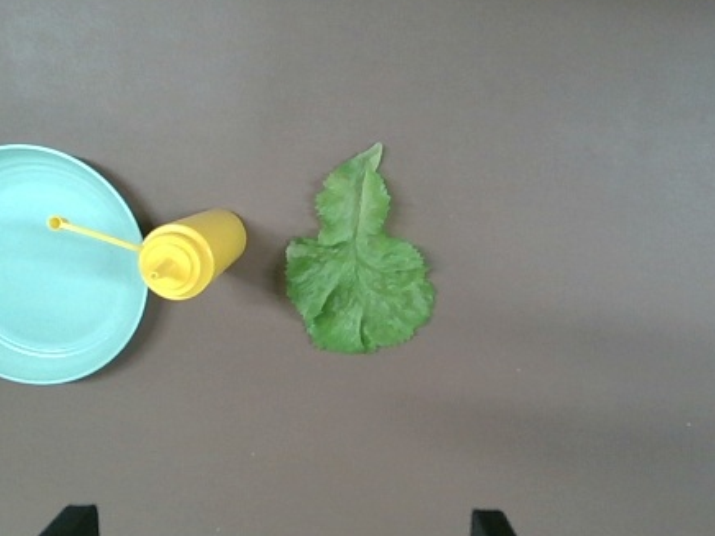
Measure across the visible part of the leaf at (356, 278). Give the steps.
True size: about 14.5 cm
Endpoints: (321, 185), (382, 348)
Size in pixels = sqrt((382 - 321)^2 + (348 - 185)^2) = 174 px
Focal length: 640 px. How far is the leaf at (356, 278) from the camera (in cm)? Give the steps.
Distance = focal length * true size / size in pixels = 640 * 14.5 / 174 = 53.3 cm
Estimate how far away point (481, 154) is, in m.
0.505
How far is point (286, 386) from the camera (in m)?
0.553
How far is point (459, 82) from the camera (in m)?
0.495
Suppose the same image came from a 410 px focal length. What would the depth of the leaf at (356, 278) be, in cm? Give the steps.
Distance = focal length * true size / size in pixels = 410 * 14.5 / 174 = 34.2 cm
